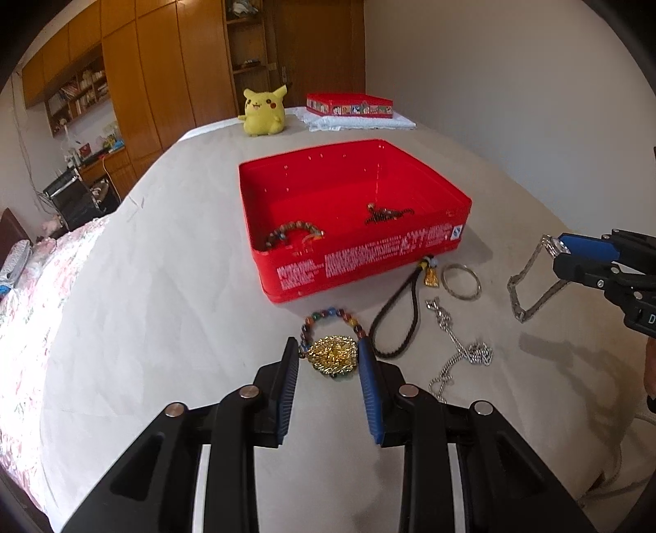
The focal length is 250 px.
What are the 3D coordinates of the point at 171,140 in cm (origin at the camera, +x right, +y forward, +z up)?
(-136.4, 162.9, 120.3)

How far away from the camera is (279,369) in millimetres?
93

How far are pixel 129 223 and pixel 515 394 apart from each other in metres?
0.64

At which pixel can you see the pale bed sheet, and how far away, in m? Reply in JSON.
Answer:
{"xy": [164, 287], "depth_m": 0.264}

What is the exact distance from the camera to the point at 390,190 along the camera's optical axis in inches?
15.38

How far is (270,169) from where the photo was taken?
362 millimetres

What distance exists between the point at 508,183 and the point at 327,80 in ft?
8.20

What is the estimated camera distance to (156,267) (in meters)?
0.29

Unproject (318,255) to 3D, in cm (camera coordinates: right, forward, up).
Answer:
(-0.8, 21.9, 2.1)

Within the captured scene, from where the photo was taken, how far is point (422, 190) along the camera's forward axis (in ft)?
1.11

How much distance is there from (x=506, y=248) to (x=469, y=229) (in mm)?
62

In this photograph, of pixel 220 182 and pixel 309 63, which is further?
pixel 309 63

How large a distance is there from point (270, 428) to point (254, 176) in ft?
1.22

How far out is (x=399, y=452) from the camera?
149 mm

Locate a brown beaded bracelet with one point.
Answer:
[293,234]

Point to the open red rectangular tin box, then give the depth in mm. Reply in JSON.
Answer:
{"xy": [361, 263], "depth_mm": 245}

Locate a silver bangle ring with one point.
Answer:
[461,281]

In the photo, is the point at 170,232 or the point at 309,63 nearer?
the point at 170,232

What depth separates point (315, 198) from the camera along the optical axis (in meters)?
0.38

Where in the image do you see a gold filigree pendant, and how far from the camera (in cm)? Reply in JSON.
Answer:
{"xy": [331, 354], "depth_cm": 11.9}

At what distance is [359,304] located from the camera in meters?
0.24

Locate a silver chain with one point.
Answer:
[459, 357]

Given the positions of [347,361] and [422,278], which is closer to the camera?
[347,361]
